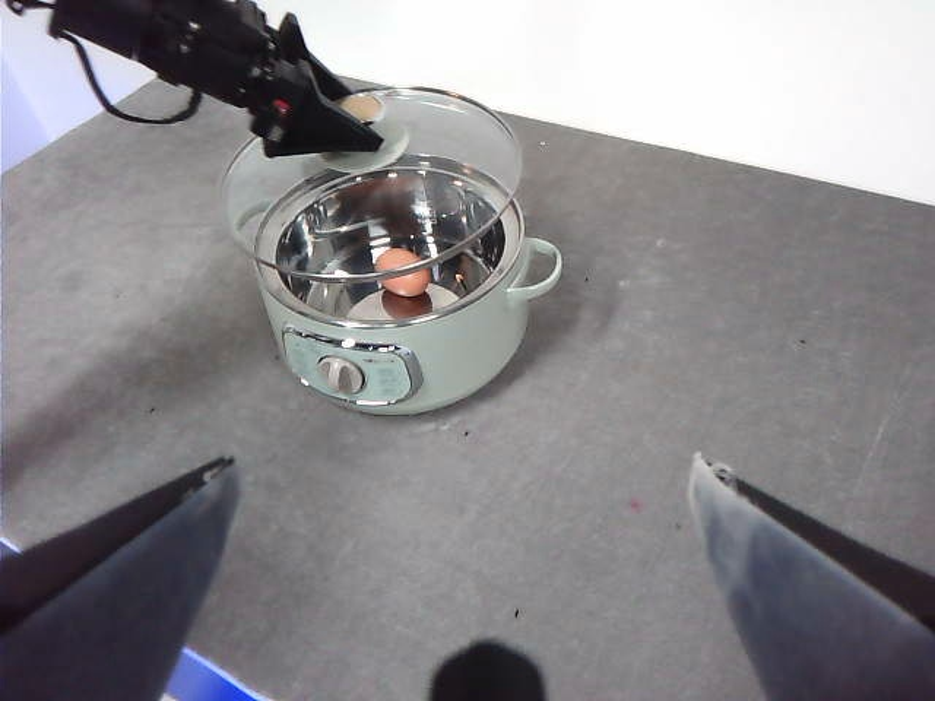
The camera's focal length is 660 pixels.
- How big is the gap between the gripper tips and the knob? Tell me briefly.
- It measures 0.409 metres.
